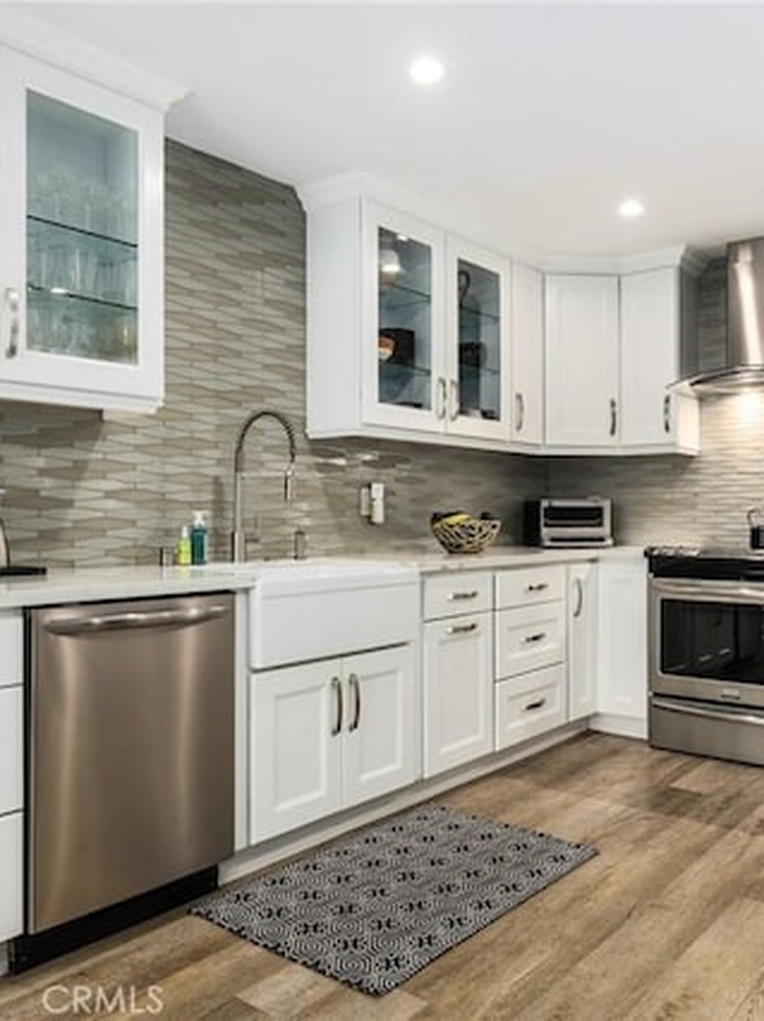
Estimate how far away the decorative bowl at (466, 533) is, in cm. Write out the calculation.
Edge pixels: (431, 530), (500, 530)
Real span ≈ 29.0 cm
Span in pixels = 500 - 431 = 69 px
Focal length ≈ 910 px
Distance from the camera = focal length · real span / span in pixels = 910 · 29.0 / 69 = 382.5 cm
